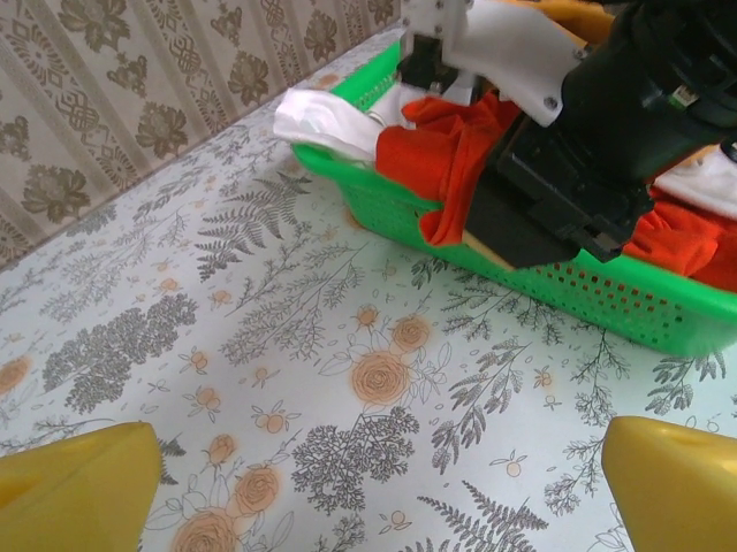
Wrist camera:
[request] How far does the basket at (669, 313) sit to either side of the jaws (cm)?
[reply] 16.5 to the right
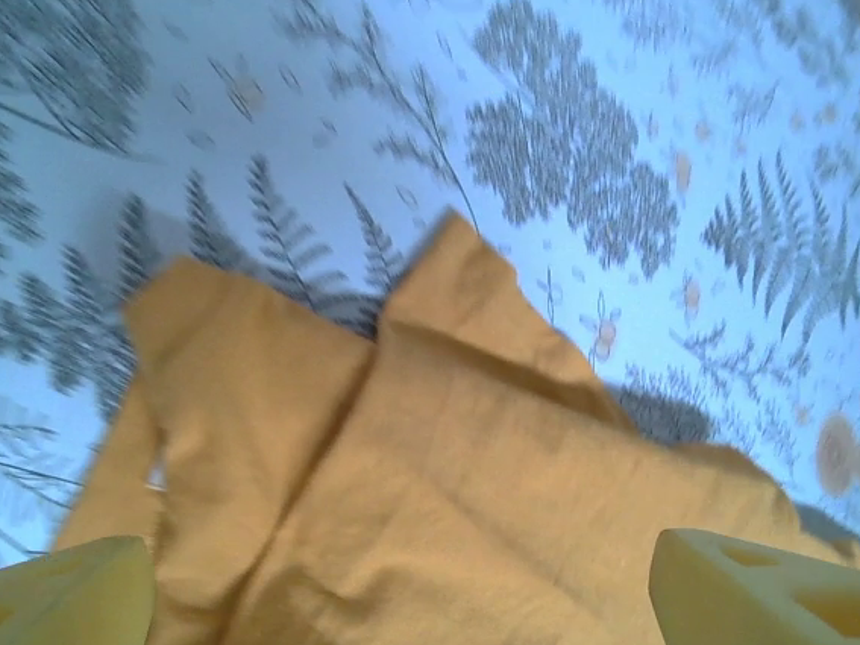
[request] How far does the cloth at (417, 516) sit to either side of the jaws (cm)?
[reply] 0.6 to the right
